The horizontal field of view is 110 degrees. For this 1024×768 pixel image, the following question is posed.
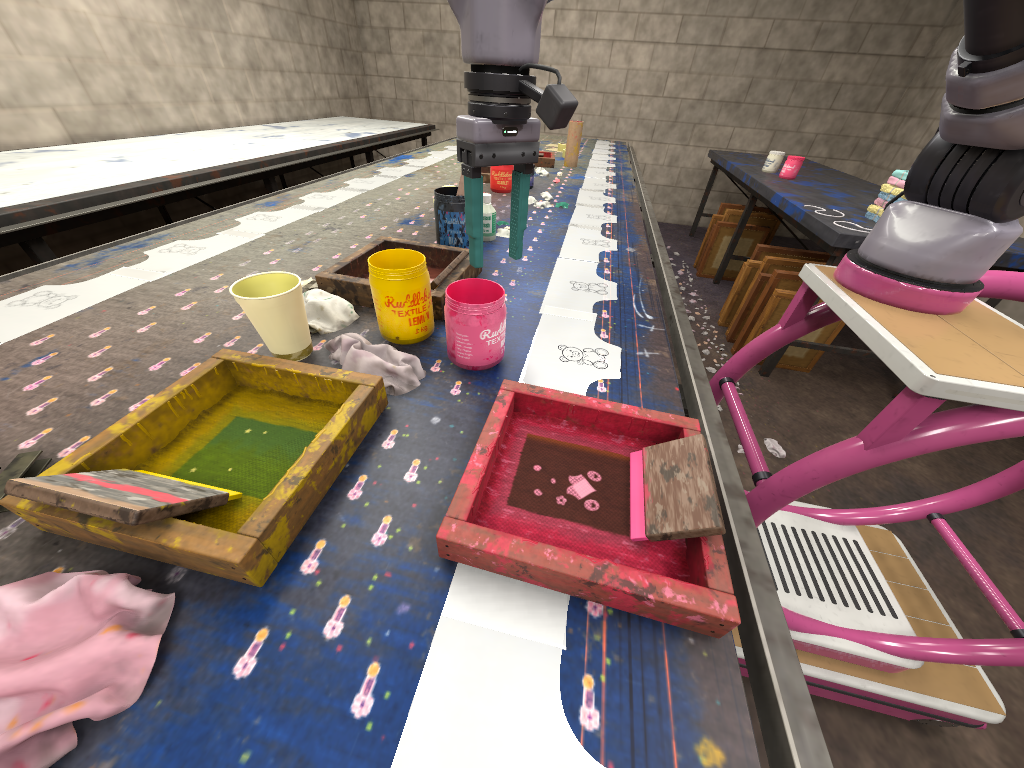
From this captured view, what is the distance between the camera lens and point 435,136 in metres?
4.422

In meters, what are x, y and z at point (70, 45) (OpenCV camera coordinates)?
(-2.332, -1.788, 1.901)

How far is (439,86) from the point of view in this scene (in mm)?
4102

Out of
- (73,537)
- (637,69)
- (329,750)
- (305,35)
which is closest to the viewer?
(329,750)

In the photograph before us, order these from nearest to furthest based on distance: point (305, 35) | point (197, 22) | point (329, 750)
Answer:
point (329, 750) → point (197, 22) → point (305, 35)

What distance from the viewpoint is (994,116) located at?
0.424 m

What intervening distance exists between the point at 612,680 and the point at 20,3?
3.498 meters

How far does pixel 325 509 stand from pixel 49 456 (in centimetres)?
37.0

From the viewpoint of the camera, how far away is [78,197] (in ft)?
4.104

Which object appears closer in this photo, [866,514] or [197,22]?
[866,514]

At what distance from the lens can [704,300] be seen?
2.843 m

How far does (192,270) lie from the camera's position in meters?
0.868

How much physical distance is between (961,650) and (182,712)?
4.569 ft

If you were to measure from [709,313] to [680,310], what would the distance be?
81.67 inches

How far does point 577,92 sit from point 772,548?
15.091 ft

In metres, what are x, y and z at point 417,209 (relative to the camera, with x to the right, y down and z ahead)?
(-0.358, -0.661, 1.363)

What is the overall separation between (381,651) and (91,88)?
11.061ft

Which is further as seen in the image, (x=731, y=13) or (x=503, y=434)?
(x=731, y=13)

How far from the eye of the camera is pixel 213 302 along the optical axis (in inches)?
29.90

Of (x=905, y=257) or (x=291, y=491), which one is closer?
(x=291, y=491)

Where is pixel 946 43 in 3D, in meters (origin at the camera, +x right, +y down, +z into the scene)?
(3.654, -2.863, 3.026)

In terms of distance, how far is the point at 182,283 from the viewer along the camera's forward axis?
0.816m

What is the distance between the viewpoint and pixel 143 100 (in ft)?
7.344
